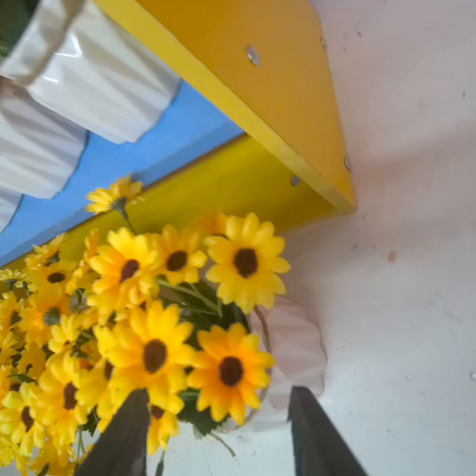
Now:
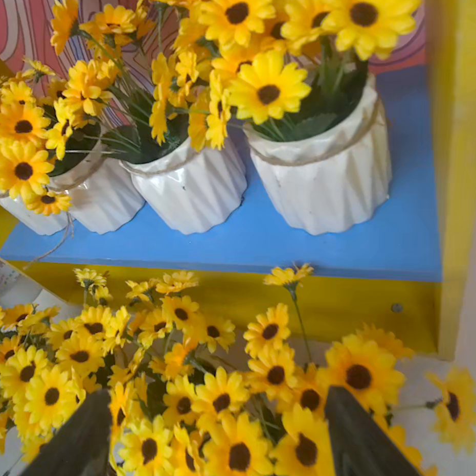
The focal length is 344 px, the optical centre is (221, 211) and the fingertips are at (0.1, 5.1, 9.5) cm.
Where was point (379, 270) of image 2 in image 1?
[185, 149]
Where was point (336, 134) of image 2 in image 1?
[38, 18]
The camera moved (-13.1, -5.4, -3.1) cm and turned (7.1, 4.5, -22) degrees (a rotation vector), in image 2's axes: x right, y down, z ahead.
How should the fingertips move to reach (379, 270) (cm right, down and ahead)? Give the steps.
In image 1: (185, 149)
Lens distortion: small
With the camera's turn undone = (185, 149) rotated by (-7.1, -4.5, 22) degrees = (177, 177)
Parallax in x = 177 - 379 = -202 px
Pixels from centre = 177 - 221 = -44 px
Depth = (focal length * move right - pixels from centre * move ahead) / parallax = (344 * (-13.1) - (-44) * (-3.1)) / (-202) = (-4506.4 - 136.4) / (-202) = -4642.8 / (-202) = 23.0 cm
Right of the camera: about 10.6 cm
Down from the camera: about 3.7 cm
Offset = (right, down, depth) - fingertips = (10.6, 3.7, 23.0) - (0.1, 5.1, 9.5) = (10.5, -1.4, 13.5) cm
Would closing now pinch that exact spot? no
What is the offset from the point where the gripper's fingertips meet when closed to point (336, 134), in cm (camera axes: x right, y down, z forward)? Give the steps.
In image 1: (38, 18)
Lens distortion: small
With the camera's turn undone = (38, 18) rotated by (-7.1, -4.5, 22) degrees = (93, 8)
Parallax in x = 93 - 336 = -243 px
Pixels from centre = 93 - 221 = -128 px
Depth = (focal length * move right - pixels from centre * move ahead) / parallax = (344 * (-13.1) - (-128) * (-3.1)) / (-243) = (-4506.4 - 396.8) / (-243) = -4903.2 / (-243) = 20.2 cm
Right of the camera: about 6.7 cm
Down from the camera: about -4.2 cm
Offset = (right, down, depth) - fingertips = (6.7, -4.2, 20.2) - (0.1, 5.1, 9.5) = (6.6, -9.3, 10.7) cm
Would closing now pinch that exact spot? no
